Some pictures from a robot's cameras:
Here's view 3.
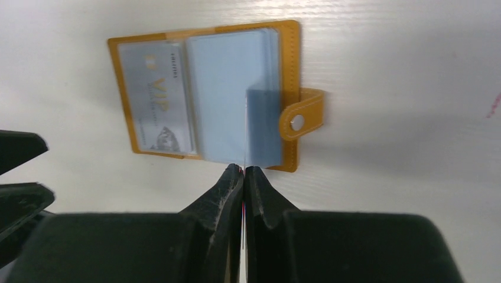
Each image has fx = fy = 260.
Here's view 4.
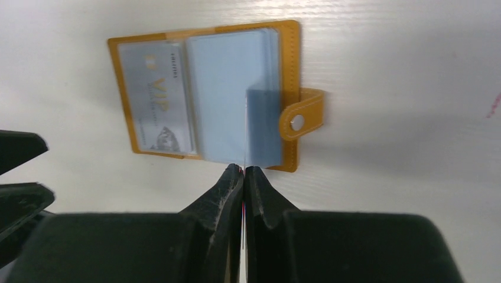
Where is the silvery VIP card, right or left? Left.
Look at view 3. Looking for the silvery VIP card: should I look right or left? Left.
